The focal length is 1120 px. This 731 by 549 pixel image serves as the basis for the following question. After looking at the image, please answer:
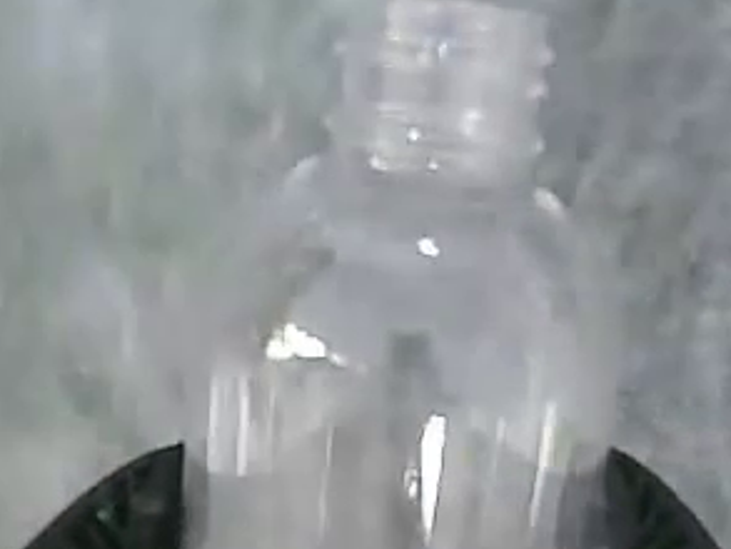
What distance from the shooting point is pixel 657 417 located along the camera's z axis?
13.3cm

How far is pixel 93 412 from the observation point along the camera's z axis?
0.448 ft

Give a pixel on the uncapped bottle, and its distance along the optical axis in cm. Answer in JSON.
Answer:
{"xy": [415, 335], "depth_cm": 12.2}

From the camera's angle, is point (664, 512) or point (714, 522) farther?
point (714, 522)

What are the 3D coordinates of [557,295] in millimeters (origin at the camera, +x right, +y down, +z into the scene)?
(21, 2, 122)

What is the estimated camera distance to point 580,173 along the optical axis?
124mm

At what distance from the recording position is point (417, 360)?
0.12 m

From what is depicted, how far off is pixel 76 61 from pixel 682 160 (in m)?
0.07

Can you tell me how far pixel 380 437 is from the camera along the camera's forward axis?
0.12 meters

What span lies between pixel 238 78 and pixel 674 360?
6.0 cm

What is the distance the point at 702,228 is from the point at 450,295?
31 millimetres

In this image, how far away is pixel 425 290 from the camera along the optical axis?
121mm

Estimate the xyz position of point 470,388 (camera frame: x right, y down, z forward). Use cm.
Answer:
(1.2, 1.2, 12.3)

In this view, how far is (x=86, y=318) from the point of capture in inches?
5.23

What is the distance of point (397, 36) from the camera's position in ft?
0.39

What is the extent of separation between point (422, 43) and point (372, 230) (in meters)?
0.02
